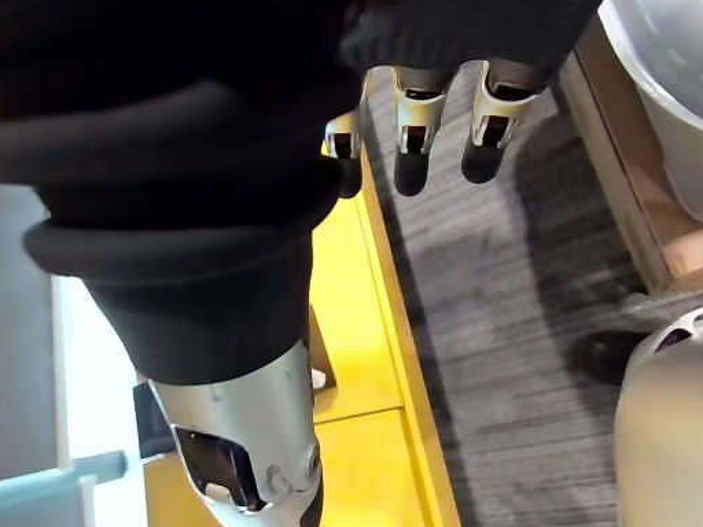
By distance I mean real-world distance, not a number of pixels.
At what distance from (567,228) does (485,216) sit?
0.12 meters

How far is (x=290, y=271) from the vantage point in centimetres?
6.0

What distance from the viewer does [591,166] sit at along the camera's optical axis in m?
0.59

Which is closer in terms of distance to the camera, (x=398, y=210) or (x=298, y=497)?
(x=298, y=497)

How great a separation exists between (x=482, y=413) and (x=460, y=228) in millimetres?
284

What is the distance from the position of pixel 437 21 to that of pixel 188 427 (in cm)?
7.5

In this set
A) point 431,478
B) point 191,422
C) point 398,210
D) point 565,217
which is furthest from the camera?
point 398,210

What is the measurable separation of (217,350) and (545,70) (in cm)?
11.5

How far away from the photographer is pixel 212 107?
4.5 centimetres

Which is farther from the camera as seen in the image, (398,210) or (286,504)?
(398,210)

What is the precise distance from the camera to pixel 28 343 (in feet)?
2.85

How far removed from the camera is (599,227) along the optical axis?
57.3 centimetres

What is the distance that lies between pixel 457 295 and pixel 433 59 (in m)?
0.60

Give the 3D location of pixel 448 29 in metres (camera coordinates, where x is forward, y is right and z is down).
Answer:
(0.069, 0.015, -0.037)

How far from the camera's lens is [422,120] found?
162mm

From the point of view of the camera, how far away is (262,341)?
61 millimetres

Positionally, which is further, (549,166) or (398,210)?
(398,210)

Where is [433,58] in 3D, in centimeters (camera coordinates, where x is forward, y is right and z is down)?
(7.4, 1.4, -3.5)

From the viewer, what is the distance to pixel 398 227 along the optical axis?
727 mm

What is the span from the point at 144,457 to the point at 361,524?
306 mm

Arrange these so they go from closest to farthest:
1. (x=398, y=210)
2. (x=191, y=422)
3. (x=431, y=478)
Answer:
(x=191, y=422) → (x=431, y=478) → (x=398, y=210)

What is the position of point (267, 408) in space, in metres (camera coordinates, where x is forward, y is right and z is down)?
(0.066, -0.014, 0.023)

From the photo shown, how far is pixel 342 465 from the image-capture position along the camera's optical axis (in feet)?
1.49
